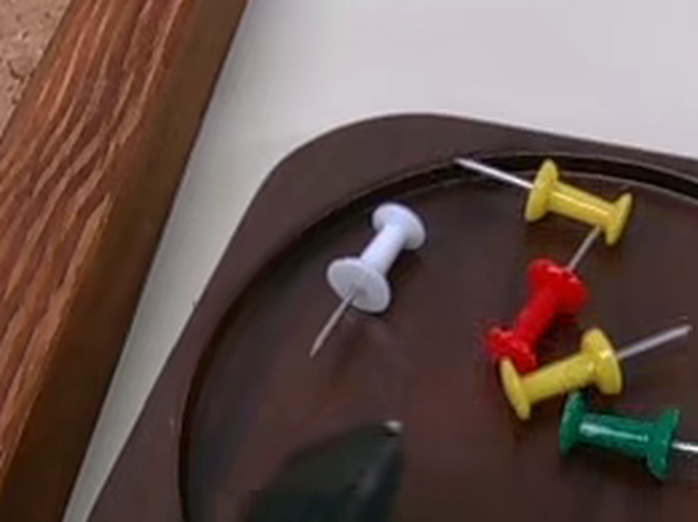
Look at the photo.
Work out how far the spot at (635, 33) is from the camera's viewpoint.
That's 17.5 centimeters.

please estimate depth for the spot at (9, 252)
Looks like 13.3 centimeters.

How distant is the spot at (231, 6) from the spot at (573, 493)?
About 10.4 centimeters.

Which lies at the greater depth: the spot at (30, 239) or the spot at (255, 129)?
The spot at (255, 129), it's more distant.

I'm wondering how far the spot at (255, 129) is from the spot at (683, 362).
Just about 7.6 centimeters.

